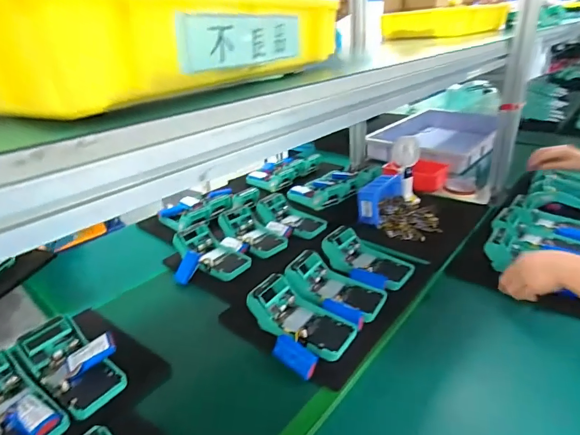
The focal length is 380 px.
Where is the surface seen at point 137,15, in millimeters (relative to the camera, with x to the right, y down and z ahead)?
(-100, -132, 247)

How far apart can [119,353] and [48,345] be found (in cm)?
10.4

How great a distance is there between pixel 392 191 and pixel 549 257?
41.3 cm

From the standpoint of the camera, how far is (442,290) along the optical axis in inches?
28.13

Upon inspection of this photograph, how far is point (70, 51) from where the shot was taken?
22.1cm

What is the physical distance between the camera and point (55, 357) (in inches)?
22.03

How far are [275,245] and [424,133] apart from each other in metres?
1.002

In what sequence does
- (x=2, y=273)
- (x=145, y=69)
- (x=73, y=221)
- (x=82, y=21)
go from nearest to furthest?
1. (x=82, y=21)
2. (x=73, y=221)
3. (x=145, y=69)
4. (x=2, y=273)

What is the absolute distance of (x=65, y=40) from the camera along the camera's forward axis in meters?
0.217

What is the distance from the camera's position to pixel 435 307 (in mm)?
674

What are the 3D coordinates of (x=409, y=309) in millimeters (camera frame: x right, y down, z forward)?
(211, 162, 665)

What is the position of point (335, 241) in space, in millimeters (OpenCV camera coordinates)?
(90, 47, 748)

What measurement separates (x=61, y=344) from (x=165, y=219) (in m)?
0.479

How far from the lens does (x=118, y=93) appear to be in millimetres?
257

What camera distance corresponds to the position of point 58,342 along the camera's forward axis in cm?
57.0

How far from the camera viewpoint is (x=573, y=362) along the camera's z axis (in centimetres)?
54.8

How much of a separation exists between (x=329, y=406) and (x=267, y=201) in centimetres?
56.6

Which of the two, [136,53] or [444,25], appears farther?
[444,25]

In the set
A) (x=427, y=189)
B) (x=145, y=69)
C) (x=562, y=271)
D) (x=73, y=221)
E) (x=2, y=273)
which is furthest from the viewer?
(x=427, y=189)

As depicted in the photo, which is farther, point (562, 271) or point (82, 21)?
point (562, 271)

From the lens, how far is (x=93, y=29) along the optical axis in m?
0.227

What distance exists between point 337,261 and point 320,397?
288mm

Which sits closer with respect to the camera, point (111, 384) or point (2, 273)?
point (111, 384)
